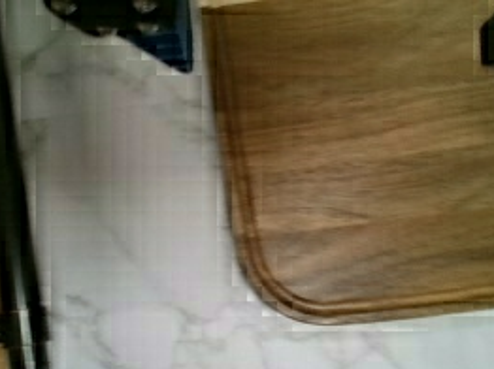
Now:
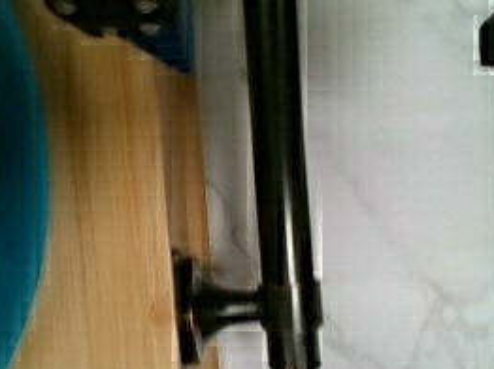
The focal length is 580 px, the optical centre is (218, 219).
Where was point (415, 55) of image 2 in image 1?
[154, 137]
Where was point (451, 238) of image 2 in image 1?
[192, 273]
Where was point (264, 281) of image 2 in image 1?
[2, 309]
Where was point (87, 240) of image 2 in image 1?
out of view
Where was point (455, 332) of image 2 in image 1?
[201, 347]
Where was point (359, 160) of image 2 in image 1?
[118, 218]
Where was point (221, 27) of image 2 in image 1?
hidden
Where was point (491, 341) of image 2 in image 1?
[228, 352]
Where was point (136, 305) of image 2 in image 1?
out of view
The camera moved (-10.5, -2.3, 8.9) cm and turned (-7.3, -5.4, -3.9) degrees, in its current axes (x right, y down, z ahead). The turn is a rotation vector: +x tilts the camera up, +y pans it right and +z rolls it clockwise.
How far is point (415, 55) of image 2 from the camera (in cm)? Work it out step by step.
Same point in image 1: (154, 137)
Lens distortion: small
With the camera's turn undone = (154, 137) rotated by (7.3, 5.4, 3.9) degrees = (216, 58)
Shift in x = 216 - 415 = -199 px
Pixels from centre = 216 - 218 = -2 px
Depth = (focal length * move right - pixels from centre * move ahead) / shift = (580 * (-10.5) - (-2) * 8.9) / (-199) = (-6090 - (-17.8)) / (-199) = -6072.2 / (-199) = 30.5 cm
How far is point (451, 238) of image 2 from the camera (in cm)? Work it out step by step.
Same point in image 1: (192, 273)
Lens distortion: small
With the camera's turn undone = (192, 273) rotated by (7.3, 5.4, 3.9) degrees = (246, 199)
Shift in x = 246 - 451 = -205 px
Pixels from centre = 246 - 218 = 28 px
Depth = (focal length * move right - pixels from centre * move ahead) / shift = (580 * (-10.5) - 28 * 8.9) / (-205) = (-6090 - 249.2) / (-205) = -6339.2 / (-205) = 30.9 cm
